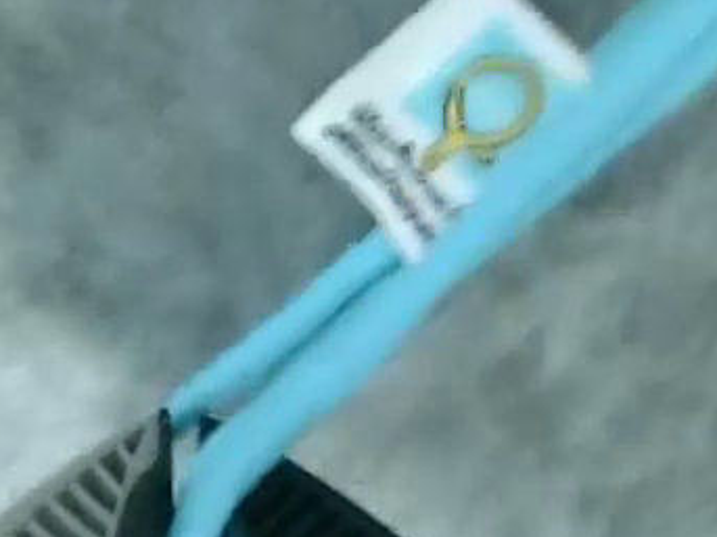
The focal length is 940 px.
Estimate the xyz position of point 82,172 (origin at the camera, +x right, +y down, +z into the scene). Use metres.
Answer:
(-0.034, -0.012, 0.114)

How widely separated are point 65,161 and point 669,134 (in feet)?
0.247

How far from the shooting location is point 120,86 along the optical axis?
11.0 cm

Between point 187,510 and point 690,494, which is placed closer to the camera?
point 187,510

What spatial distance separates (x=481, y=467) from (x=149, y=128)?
0.071 metres

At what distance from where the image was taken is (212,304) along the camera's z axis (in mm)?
125

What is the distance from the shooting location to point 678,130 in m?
0.124

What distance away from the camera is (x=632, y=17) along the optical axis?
115 millimetres

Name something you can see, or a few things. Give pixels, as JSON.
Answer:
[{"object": "blue pull cord", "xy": [454, 270]}]

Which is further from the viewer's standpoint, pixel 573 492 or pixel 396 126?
pixel 573 492

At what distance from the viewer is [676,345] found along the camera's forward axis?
13.9 cm

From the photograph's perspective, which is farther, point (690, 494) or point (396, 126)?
point (690, 494)

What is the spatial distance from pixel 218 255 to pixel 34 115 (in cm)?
2.8

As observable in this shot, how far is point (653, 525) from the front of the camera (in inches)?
6.11

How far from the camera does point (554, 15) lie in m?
0.115

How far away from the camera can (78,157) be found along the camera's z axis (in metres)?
0.113

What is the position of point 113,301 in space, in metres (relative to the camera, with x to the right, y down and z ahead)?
(-0.032, 0.004, 0.122)
